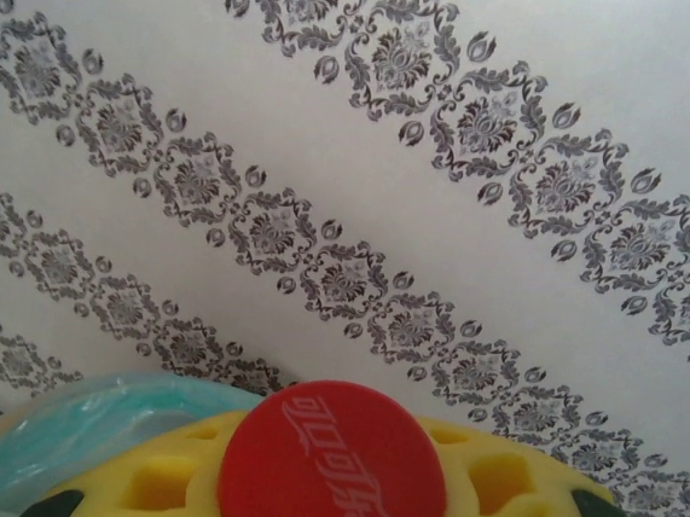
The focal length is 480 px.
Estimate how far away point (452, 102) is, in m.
0.260
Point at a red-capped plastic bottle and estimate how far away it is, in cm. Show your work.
Pixel: (334, 466)
Edge pixels: (222, 462), (439, 462)
Size in pixels = 439 - 222 = 217 px
Real size ~ 3.1 cm
Distance = focal length * real size / size in pixels = 480 * 3.1 / 217 = 6.9 cm
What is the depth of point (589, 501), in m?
0.064
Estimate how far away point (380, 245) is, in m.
0.310
